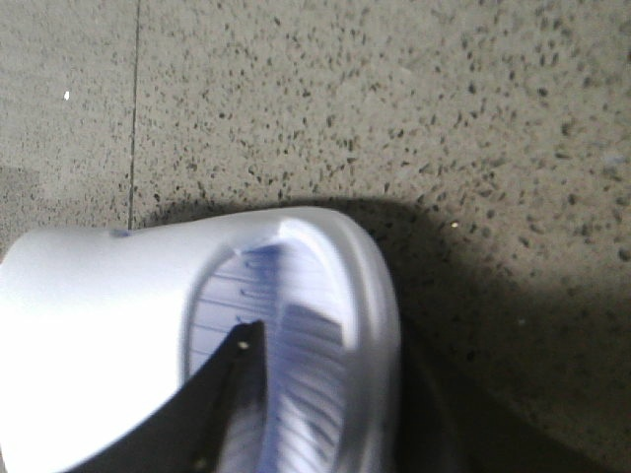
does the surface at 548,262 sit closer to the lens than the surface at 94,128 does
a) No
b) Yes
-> b) Yes
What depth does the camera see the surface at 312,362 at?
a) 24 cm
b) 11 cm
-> b) 11 cm
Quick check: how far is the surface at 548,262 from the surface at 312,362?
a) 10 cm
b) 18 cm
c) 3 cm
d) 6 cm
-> d) 6 cm
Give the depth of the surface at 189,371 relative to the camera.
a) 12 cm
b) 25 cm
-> a) 12 cm
